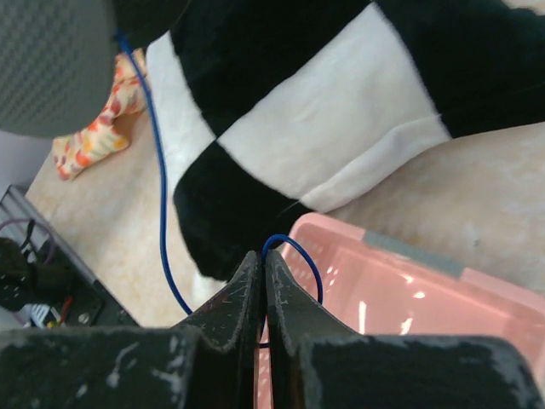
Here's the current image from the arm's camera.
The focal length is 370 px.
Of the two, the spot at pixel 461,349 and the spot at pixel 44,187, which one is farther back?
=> I'd go with the spot at pixel 44,187.
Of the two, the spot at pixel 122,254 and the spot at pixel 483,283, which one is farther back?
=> I'd go with the spot at pixel 122,254.
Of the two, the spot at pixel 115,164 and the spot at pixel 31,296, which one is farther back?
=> I'd go with the spot at pixel 115,164.
